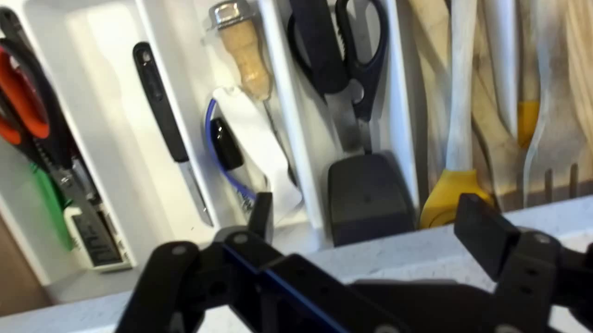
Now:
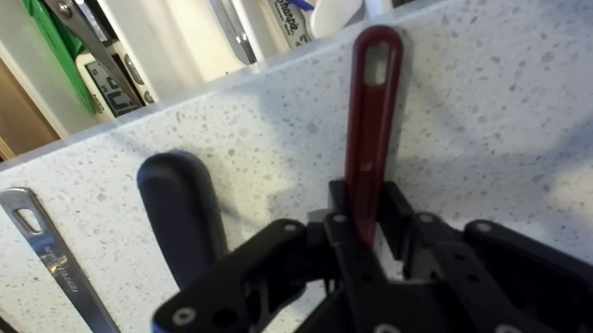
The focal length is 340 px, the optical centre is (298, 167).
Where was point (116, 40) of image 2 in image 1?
[102, 202]
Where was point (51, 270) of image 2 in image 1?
out of view
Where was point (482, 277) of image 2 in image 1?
on the gripper
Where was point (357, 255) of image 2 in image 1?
on the gripper
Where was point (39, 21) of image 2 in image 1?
[40, 178]
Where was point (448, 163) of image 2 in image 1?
out of view
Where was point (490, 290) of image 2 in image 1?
on the gripper
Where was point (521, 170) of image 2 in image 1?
out of view
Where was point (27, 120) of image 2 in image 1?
[10, 264]
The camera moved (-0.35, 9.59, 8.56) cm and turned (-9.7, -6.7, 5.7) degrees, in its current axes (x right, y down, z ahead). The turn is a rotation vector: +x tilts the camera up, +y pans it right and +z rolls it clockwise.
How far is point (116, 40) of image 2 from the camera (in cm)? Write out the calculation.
Same point in image 1: (102, 202)
Lens distortion: small
Corrected for the turn = (102, 202) rotated by (9.7, 6.7, -5.7) degrees = (154, 160)
Parallax in y = 160 - 40 = 120 px
Pixels from centre = 160 - 167 = -7 px
Depth = (focal length * move down - pixels from centre * move ahead) / parallax = (340 * 9.59 - (-7) * 8.56) / 120 = (3260.6 - (-59.92)) / 120 = 3320.52 / 120 = 27.7 cm
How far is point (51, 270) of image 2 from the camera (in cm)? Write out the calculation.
Same point in image 1: out of view, so can't triangulate
Depth ≈ 20.9 cm
